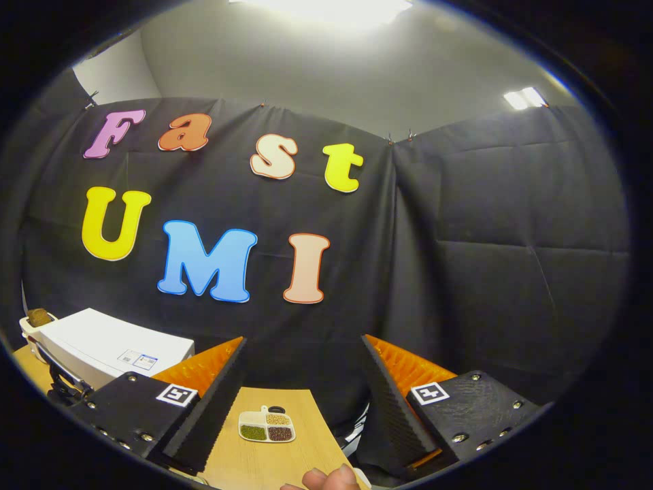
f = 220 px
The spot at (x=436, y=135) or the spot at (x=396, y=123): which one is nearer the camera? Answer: the spot at (x=436, y=135)
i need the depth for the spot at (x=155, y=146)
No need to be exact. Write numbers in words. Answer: twenty-three inches
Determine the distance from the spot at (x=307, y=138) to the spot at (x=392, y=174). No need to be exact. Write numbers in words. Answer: eighteen inches
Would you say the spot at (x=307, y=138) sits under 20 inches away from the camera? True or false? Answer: false
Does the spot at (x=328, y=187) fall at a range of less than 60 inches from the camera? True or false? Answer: true
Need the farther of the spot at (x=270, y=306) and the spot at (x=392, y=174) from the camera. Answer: the spot at (x=392, y=174)
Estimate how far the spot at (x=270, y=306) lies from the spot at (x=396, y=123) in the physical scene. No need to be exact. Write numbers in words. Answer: fifty-six inches
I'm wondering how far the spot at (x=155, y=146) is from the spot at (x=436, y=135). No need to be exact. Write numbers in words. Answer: forty-seven inches
